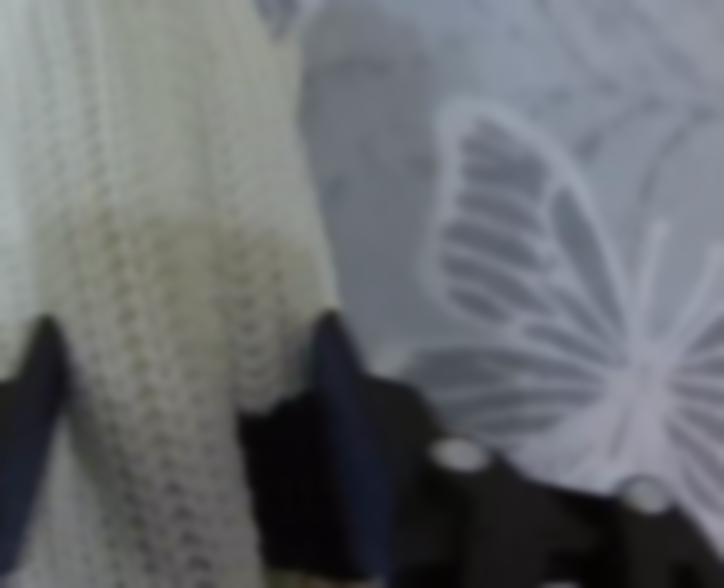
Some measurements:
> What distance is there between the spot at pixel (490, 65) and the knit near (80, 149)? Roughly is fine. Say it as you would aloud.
Twelve centimetres
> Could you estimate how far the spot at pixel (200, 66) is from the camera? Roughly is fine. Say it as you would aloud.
Thirteen centimetres
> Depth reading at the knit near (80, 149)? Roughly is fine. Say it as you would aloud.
Eleven centimetres
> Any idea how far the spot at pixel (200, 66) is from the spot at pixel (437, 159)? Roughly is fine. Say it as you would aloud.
Seven centimetres
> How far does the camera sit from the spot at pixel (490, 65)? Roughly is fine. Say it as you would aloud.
Eighteen centimetres
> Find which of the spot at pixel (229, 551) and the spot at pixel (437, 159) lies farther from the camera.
The spot at pixel (437, 159)
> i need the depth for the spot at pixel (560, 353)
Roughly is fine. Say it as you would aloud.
Sixteen centimetres
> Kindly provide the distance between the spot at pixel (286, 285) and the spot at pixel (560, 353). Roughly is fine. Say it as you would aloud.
Eight centimetres
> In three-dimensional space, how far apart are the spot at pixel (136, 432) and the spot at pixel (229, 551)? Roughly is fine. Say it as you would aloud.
Three centimetres
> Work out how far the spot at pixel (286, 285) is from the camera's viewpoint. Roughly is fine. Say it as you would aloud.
Twelve centimetres
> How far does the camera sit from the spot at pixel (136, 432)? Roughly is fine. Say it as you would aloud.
Ten centimetres
